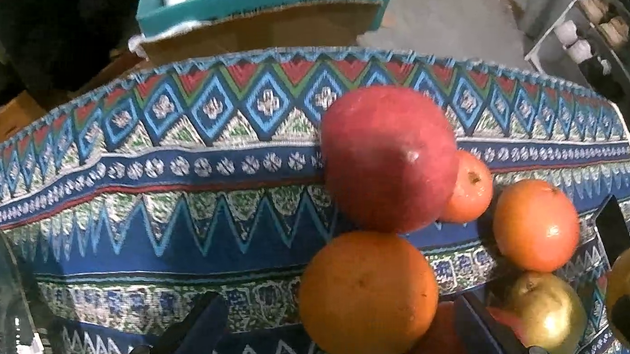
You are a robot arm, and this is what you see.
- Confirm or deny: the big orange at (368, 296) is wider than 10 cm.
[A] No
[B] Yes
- [A]
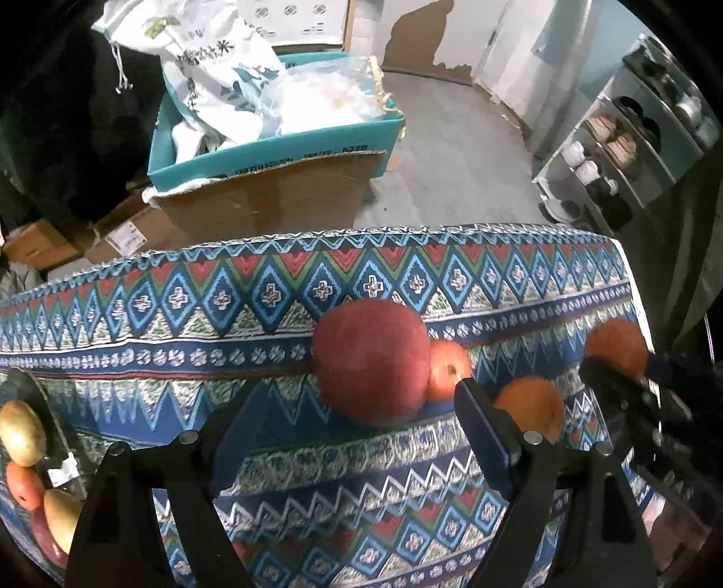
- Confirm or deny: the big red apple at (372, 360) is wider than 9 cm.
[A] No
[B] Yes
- [A]
